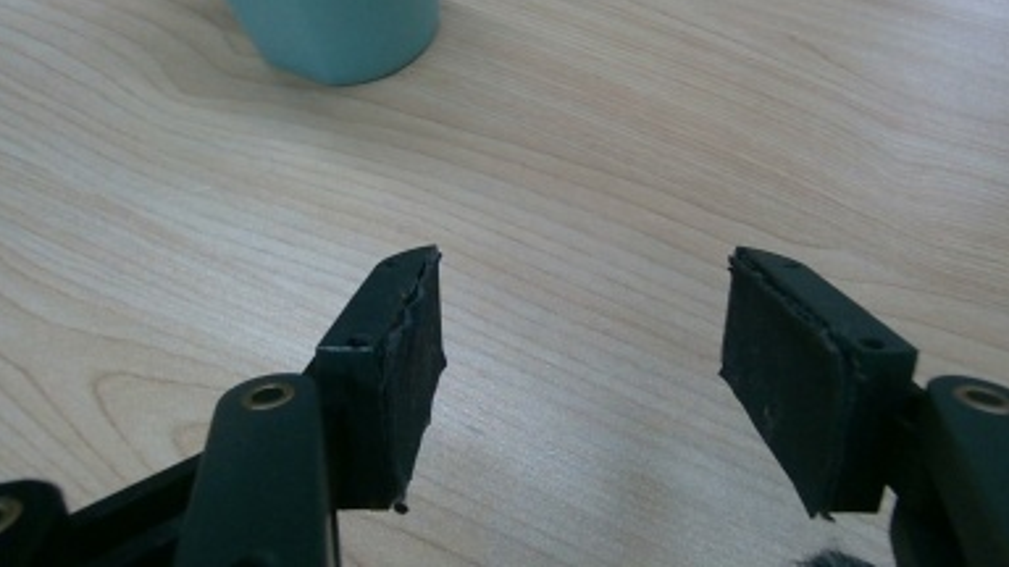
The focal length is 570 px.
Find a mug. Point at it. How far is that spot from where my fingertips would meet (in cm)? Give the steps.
Where the fingertips would meet: pixel (580, 284), depth ~ 11.2 cm
Mug: pixel (329, 3), depth ~ 17.6 cm
Ahead = object depth - fingertip depth = 17.6 - 11.2 = 6.4 cm
Right of the fingertips ~ -7.2 cm
Down from the fingertips ~ -8.3 cm
Straight-line distance = sqrt(ahead**2 + right**2 + down**2) = sqrt(6.4**2 + (-7.2)**2 + (-8.3)**2) = 12.7 cm
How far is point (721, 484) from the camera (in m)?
0.14
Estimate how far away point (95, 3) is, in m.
0.22
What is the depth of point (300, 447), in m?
0.06
